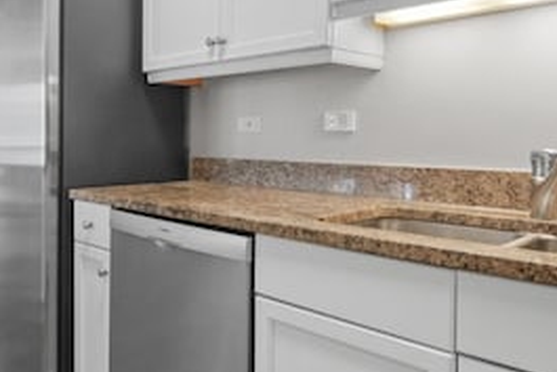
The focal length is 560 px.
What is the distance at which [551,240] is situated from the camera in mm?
1521

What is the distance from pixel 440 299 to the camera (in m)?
1.16

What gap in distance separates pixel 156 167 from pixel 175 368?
93 centimetres

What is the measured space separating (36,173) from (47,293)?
0.44 metres

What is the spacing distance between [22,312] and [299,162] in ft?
3.97

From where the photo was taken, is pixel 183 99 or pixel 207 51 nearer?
pixel 207 51

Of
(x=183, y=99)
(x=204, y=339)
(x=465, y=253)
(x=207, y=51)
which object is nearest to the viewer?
(x=465, y=253)

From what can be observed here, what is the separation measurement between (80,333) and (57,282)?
0.66 feet

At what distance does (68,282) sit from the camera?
200cm

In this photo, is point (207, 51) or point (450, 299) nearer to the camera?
point (450, 299)

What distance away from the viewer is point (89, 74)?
6.55 ft

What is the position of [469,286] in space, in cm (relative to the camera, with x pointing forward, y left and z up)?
(112, -32, -17)

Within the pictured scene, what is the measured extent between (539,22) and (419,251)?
91 cm

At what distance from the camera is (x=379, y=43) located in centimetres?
193

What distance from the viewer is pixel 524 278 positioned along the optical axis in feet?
3.45

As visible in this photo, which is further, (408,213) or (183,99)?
(183,99)

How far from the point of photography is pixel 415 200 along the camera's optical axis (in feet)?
6.27

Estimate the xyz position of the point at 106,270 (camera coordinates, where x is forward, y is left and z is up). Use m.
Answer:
(1.85, 0.59, -0.28)

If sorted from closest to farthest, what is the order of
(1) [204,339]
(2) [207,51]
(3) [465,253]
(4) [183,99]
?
(3) [465,253] < (1) [204,339] < (2) [207,51] < (4) [183,99]

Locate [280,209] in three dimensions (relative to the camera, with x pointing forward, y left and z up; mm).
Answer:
(1630, 11, -59)

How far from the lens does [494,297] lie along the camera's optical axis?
1097 mm

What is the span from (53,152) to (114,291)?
21.4 inches

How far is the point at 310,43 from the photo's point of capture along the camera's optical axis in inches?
68.0
